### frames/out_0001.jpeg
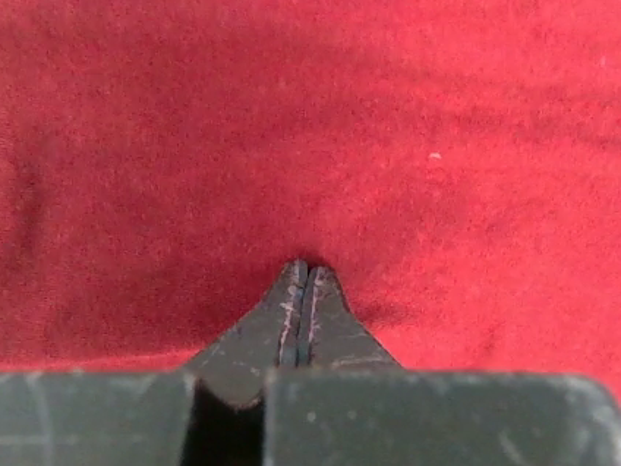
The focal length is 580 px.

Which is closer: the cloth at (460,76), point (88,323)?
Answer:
cloth at (460,76)
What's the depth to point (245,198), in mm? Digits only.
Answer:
137
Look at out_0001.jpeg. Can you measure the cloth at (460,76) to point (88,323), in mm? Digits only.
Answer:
111
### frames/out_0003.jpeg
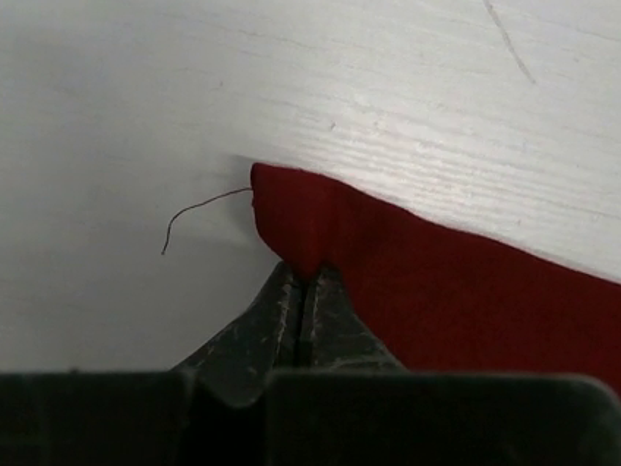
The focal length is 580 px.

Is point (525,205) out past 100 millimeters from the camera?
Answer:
yes
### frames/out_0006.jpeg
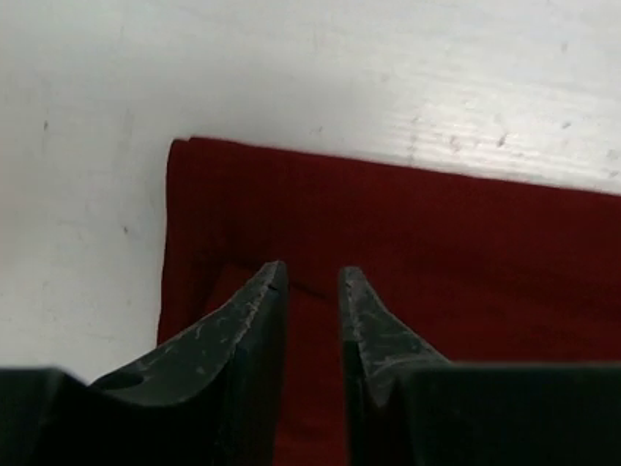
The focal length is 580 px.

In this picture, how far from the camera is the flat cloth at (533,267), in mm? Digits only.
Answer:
211
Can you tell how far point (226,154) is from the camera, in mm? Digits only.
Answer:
215
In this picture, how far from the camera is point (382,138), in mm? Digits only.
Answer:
210
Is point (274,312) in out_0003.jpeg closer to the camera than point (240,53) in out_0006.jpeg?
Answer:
yes
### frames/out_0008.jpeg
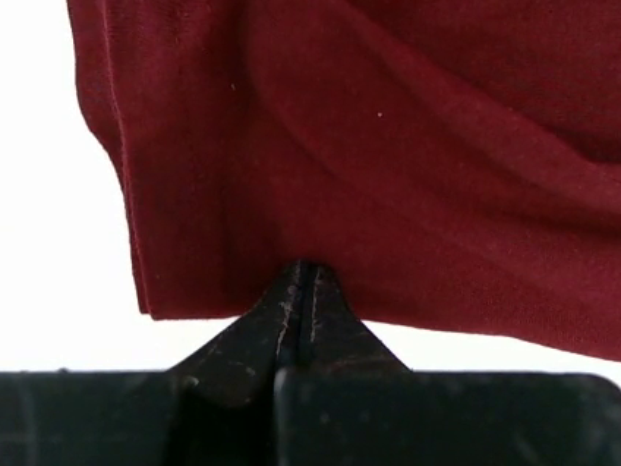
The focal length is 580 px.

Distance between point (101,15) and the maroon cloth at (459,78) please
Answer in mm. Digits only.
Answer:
78
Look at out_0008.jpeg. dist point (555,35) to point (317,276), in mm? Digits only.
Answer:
71
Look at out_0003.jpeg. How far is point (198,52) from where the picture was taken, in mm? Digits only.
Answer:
140
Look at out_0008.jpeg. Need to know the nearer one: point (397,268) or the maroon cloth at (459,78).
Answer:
maroon cloth at (459,78)
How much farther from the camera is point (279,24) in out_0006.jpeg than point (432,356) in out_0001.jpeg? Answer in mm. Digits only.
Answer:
51
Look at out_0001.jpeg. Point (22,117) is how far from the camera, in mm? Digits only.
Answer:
130
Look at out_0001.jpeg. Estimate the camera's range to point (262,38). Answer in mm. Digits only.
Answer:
122
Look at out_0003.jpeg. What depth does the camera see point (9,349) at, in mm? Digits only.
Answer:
147
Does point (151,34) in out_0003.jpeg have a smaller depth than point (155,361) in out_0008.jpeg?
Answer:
yes
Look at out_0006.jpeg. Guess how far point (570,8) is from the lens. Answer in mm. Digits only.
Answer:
198
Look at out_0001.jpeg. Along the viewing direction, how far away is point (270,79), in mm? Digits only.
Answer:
126
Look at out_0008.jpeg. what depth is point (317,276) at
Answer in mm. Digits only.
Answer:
132
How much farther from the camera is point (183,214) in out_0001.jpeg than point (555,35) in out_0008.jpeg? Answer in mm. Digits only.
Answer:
31
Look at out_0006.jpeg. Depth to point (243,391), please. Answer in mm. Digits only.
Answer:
80
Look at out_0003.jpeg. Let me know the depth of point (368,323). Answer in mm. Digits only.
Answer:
155
